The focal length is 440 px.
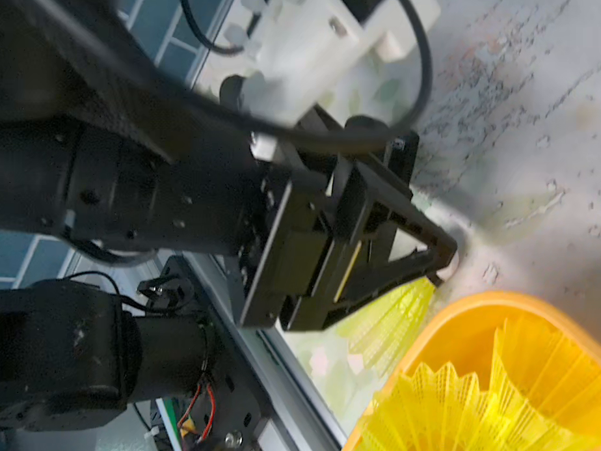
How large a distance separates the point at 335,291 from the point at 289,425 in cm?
19.1

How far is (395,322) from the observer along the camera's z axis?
11.19 inches

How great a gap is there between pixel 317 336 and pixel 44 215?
20.4 centimetres

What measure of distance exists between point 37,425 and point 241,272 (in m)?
0.220

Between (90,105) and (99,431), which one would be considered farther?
(99,431)

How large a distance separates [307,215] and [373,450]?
109 millimetres

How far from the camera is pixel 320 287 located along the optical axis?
0.188 m

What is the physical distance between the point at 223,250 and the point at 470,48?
198 millimetres

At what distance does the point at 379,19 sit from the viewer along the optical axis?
161 mm

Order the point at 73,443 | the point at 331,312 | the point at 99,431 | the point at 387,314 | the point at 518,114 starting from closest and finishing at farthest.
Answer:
the point at 331,312, the point at 518,114, the point at 387,314, the point at 99,431, the point at 73,443

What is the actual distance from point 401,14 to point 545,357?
0.473 feet

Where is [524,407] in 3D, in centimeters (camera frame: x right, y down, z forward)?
(9.0, 7.0, 16.4)

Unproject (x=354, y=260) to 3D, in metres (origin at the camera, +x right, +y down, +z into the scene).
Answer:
(0.024, 0.014, 0.189)

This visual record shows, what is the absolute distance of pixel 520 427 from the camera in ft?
0.555

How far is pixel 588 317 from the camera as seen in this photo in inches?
7.75

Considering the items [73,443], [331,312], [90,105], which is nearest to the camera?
[90,105]

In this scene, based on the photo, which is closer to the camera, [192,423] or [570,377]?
[570,377]

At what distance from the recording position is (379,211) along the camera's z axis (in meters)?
0.184

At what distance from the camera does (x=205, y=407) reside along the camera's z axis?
413 millimetres

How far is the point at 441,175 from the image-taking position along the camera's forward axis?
0.898 feet

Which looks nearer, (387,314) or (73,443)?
(387,314)

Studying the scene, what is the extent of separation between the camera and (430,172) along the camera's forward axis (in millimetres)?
281

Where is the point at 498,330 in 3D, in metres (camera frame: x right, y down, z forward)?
(0.088, 0.044, 0.181)
